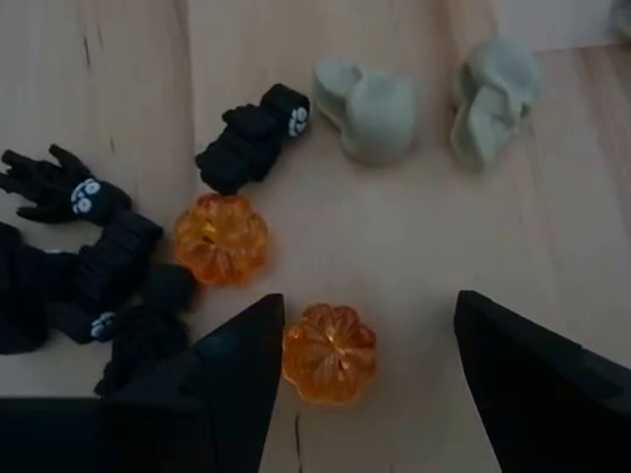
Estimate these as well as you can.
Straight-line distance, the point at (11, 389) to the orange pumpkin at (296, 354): 7.6 cm.
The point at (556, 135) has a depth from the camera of 11.9 cm.
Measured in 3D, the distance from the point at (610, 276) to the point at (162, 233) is 11.8 cm.
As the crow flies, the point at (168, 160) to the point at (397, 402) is 9.0 cm.
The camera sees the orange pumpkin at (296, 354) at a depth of 10.0 cm.
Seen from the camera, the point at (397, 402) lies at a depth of 10.7 cm.
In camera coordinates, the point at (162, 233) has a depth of 11.1 cm.
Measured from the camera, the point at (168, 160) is 12.2 cm away.
